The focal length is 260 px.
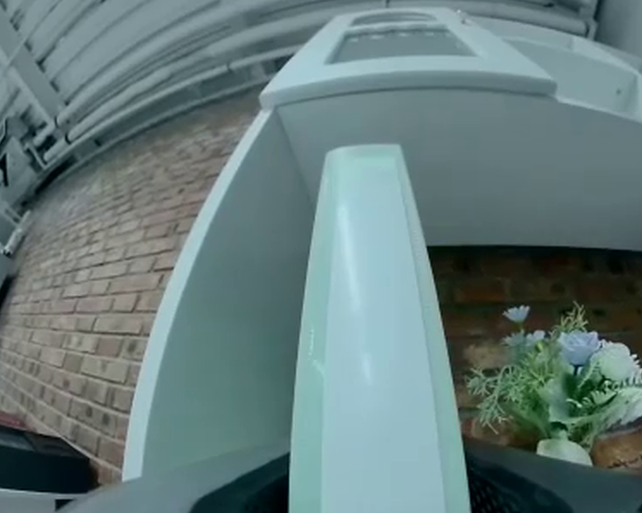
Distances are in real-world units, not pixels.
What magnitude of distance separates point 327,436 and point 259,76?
1.785m

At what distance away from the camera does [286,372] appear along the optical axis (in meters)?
0.250

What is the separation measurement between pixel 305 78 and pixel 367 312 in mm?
273

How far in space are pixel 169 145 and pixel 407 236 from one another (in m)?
1.444

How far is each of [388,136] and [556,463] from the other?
0.986 feet

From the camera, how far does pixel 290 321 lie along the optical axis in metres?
0.276

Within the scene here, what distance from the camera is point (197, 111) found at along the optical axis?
1.435 meters

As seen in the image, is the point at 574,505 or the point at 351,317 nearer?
the point at 574,505

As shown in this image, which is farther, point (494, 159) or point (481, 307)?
point (481, 307)

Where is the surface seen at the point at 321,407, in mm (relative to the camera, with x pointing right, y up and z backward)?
(-1, -41, -64)

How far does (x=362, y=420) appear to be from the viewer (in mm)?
59

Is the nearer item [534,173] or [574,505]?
[574,505]

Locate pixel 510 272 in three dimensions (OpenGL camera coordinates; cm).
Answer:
(33.9, -1.9, -39.5)

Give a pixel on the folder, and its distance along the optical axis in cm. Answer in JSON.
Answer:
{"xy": [372, 365], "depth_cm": 6.8}

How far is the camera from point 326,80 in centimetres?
24.1

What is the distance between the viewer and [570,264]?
0.367 metres

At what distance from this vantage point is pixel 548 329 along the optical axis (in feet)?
1.037

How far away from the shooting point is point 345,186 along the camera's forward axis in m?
0.117
